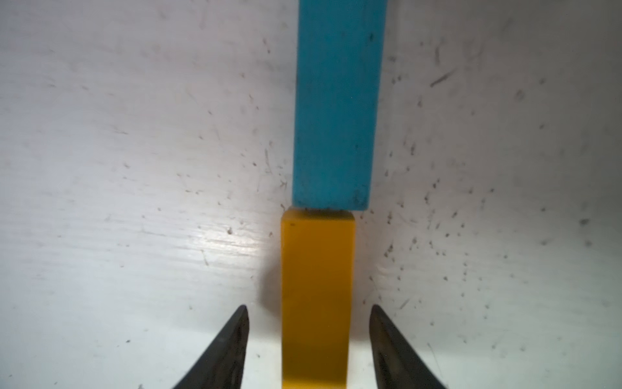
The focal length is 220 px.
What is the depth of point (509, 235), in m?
0.098
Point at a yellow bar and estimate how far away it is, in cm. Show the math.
Location: (316, 232)
Edges: (282, 298), (351, 298)
Apparent size = 351 - 282 = 69 px
Real size: about 2.8 cm
Depth = focal length * real size / apparent size = 220 * 2.8 / 69 = 8.9 cm
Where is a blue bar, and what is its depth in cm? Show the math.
Location: (340, 26)
Edges: (296, 102), (377, 105)
Apparent size = sqrt((377 - 296)^2 + (105 - 102)^2) = 81 px
Real size: about 2.8 cm
Depth = focal length * real size / apparent size = 220 * 2.8 / 81 = 7.6 cm
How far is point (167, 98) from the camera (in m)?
0.092
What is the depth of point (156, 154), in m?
0.095
